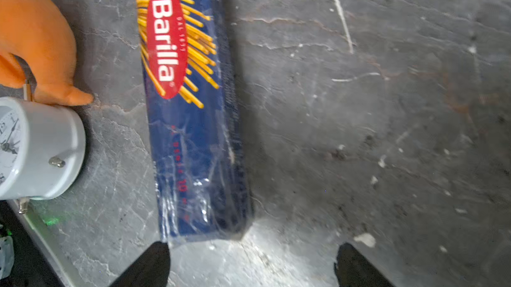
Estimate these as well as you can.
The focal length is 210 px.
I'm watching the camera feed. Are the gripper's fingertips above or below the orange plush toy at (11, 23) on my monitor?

In the picture, the gripper's fingertips are below the orange plush toy at (11, 23).

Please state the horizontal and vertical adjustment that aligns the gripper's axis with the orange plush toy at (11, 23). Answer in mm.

Move the gripper 214 mm left and 83 mm up.

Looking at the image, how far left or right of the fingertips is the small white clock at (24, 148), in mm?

175 mm left, more or less.

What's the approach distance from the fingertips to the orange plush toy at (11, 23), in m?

0.15 m ahead.

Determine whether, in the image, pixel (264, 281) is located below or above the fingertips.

In the image, pixel (264, 281) is below the fingertips.

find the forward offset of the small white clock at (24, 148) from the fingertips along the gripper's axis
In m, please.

Something like 0.08 m.

